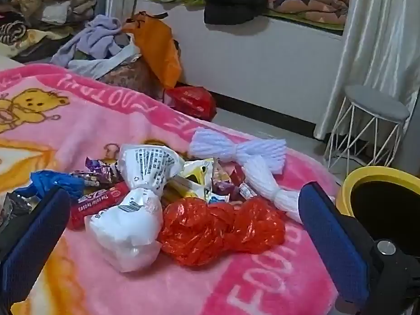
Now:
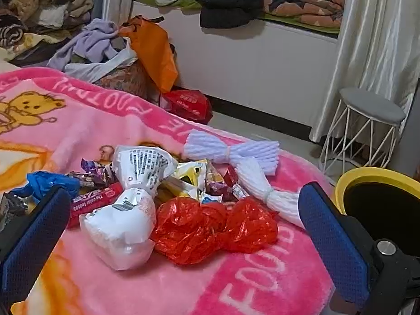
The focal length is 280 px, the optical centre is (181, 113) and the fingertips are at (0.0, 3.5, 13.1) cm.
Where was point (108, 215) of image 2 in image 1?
[114, 217]
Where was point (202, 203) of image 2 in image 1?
[209, 203]
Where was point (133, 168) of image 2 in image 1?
[139, 168]
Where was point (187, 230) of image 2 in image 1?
[194, 231]
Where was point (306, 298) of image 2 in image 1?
[313, 299]
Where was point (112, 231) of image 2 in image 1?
[118, 234]
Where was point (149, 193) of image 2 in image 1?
[156, 193]
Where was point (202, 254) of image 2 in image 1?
[209, 255]
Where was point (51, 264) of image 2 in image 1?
[55, 265]
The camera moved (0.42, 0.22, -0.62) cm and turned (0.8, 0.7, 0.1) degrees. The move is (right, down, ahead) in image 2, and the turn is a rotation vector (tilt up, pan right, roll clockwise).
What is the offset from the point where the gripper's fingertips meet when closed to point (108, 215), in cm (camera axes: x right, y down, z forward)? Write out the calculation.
Match in image 1: (114, 217)
Lens distortion: too large to triangulate
Estimated depth ≈ 22.5 cm
Right of the camera ≈ -6.3 cm
Down from the camera ≈ 8.9 cm
Offset = (right, down, depth) − fingertips = (-6.3, 8.9, 22.5) − (0.0, 3.5, 13.1) = (-6.3, 5.4, 9.4) cm
Would closing now pinch that exact spot? no
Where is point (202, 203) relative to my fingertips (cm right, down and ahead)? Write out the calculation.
Match in image 1: (209, 203)
Lens distortion: small
Corrected for the turn = (209, 203) rotated by (-0.8, -0.7, -0.1) degrees = (206, 207)
Disparity in x = 206 − 202 = 4 px, too small to triangulate
Estimated depth ≈ 31.4 cm
Right of the camera ≈ 2.5 cm
Down from the camera ≈ 10.5 cm
Offset = (right, down, depth) − fingertips = (2.5, 10.5, 31.4) − (0.0, 3.5, 13.1) = (2.5, 7.0, 18.3) cm
Would closing now pinch that exact spot? no
